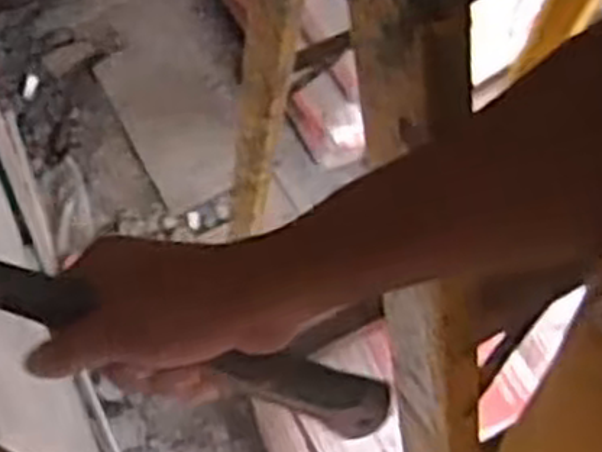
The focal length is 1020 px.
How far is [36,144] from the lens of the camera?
2.786 metres

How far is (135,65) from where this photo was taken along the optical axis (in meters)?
2.867

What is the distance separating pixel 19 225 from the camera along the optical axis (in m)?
2.640

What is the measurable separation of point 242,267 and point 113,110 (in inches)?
94.33

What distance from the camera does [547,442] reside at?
49.5 centimetres

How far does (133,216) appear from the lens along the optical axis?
8.596ft

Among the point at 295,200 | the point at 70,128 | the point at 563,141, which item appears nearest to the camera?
the point at 563,141

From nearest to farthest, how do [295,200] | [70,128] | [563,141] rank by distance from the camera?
[563,141] < [295,200] < [70,128]

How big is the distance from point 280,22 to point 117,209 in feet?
6.666

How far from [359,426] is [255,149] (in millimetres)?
399

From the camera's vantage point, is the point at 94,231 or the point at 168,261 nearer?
the point at 168,261

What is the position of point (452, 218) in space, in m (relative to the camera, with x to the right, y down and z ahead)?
(0.071, -0.004, 0.477)

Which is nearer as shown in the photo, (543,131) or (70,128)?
(543,131)

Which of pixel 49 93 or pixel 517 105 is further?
pixel 49 93

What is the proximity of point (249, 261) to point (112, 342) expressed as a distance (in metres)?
0.075

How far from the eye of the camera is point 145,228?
2600mm

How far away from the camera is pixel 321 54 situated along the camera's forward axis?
837 millimetres

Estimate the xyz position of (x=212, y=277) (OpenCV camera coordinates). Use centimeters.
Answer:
(-4.2, 2.4, 48.5)

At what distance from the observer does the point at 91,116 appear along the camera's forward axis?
2.812m

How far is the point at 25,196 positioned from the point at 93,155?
209 mm

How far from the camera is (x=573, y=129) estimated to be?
46.4 centimetres

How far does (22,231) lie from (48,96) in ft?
1.448

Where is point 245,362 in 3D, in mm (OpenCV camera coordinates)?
(-28, 69, 515)
